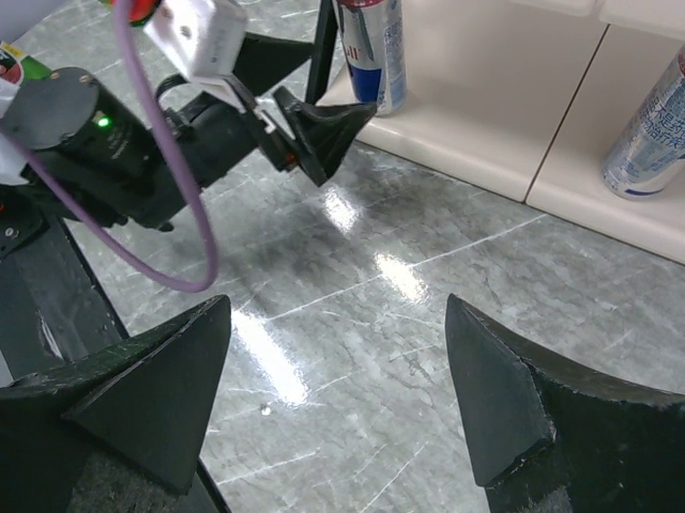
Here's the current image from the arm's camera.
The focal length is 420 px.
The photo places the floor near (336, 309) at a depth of 394 mm.
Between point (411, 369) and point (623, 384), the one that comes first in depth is point (623, 384).
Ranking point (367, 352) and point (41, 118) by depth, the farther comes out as point (367, 352).
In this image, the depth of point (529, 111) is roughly 393 mm.
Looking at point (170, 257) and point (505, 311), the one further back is point (170, 257).
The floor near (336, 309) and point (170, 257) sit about 194 mm from each other.
